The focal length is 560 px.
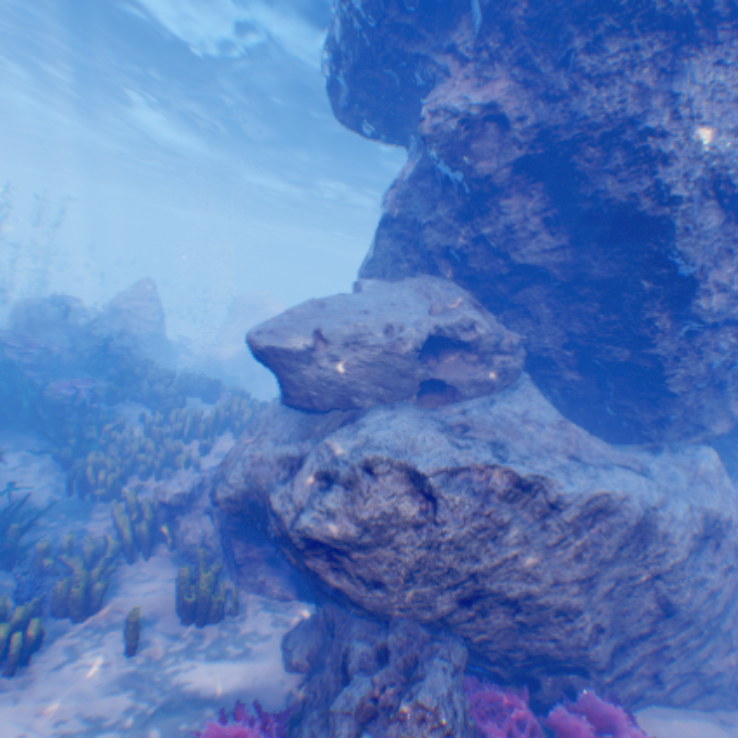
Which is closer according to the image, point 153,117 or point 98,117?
point 153,117

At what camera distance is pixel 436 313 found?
851 cm

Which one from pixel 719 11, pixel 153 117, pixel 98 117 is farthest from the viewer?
pixel 98 117

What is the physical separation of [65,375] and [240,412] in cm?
505

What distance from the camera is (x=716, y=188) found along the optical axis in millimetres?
6334

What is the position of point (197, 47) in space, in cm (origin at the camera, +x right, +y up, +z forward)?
(-577, 1102, 1932)

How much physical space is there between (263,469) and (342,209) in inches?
1343

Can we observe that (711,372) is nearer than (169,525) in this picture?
Yes

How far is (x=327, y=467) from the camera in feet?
21.1

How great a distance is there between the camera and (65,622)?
7778 mm

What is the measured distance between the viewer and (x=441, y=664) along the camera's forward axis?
5.55m

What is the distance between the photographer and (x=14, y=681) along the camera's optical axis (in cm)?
657

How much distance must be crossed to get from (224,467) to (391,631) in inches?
123

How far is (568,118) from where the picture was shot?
23.7 ft

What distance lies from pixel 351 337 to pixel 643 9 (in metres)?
5.59

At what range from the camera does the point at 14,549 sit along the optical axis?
28.7 feet

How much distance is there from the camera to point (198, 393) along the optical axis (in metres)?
16.4

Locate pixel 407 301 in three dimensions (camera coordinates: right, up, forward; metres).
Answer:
(0.63, 1.07, 8.62)

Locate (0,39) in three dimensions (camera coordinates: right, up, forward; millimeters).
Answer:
(-14418, 13139, 23258)

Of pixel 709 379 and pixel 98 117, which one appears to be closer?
pixel 709 379

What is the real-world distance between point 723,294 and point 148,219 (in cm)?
7397

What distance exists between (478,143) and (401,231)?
241 cm

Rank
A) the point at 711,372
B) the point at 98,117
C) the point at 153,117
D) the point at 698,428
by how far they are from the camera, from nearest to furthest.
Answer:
the point at 711,372 < the point at 698,428 < the point at 153,117 < the point at 98,117
